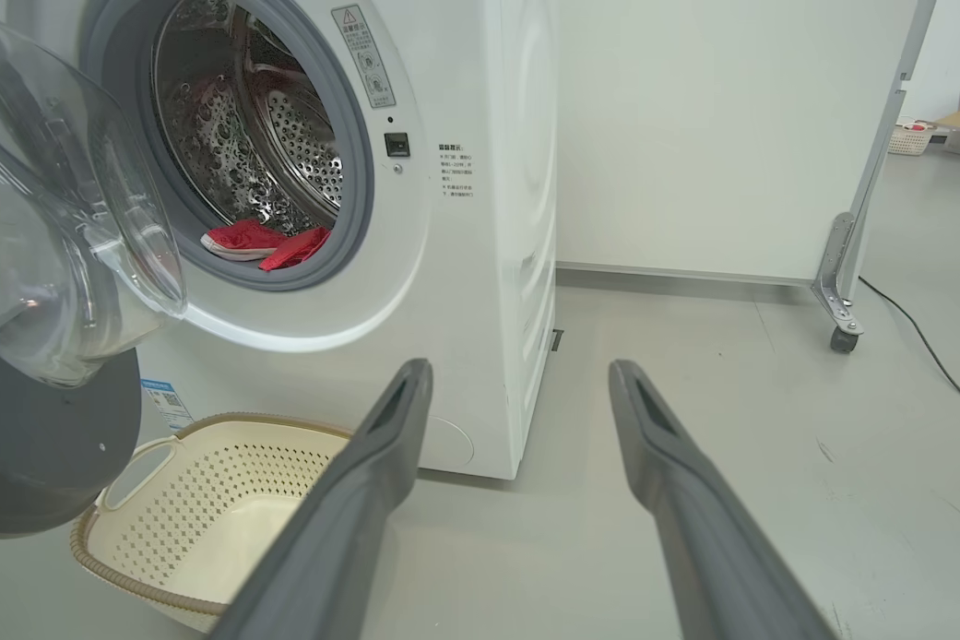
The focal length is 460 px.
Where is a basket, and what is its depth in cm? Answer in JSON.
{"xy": [172, 538], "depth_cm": 51.2}
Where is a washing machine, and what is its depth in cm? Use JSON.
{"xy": [340, 116], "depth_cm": 37.5}
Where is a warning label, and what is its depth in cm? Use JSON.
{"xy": [381, 84], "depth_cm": 36.0}
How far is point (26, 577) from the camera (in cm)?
50.8
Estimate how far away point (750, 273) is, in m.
0.926
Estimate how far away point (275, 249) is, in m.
0.528
